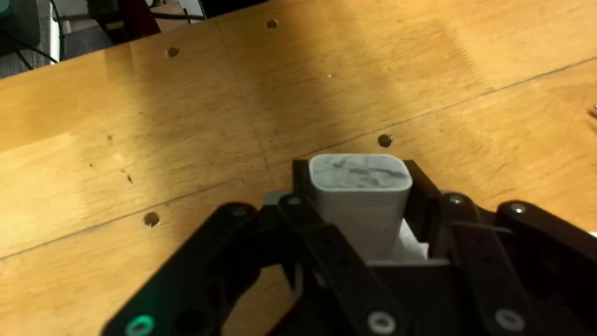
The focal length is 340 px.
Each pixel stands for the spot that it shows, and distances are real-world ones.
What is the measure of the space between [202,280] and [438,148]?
7.16 inches

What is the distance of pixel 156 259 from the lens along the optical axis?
0.668ft

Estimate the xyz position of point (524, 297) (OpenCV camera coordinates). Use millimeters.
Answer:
(53, 30, 80)

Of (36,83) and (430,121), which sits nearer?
(430,121)

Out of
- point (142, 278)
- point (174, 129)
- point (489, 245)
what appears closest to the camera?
point (489, 245)

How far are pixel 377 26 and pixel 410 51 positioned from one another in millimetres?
35

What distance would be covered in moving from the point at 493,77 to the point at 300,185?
0.595 ft

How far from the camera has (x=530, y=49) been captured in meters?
0.25

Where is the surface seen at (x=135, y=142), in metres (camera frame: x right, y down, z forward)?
(-0.115, -0.020, 0.241)

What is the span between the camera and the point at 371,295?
0.251 feet

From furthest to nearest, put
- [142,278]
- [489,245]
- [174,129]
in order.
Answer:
1. [174,129]
2. [142,278]
3. [489,245]

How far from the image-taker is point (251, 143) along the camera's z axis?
0.23 m

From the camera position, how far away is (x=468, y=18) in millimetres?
266

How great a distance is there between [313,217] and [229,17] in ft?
0.76

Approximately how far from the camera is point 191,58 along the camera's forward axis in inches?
10.66

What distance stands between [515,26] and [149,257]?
0.998 feet

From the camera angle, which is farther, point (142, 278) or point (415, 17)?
point (415, 17)

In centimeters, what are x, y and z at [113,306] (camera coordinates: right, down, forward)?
(-10.5, 7.7, 19.3)

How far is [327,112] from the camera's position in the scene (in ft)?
0.79

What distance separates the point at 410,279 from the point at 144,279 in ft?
0.53

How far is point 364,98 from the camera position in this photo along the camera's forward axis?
0.796ft

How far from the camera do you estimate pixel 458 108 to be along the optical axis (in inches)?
9.17

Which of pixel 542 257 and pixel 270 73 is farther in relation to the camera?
pixel 270 73
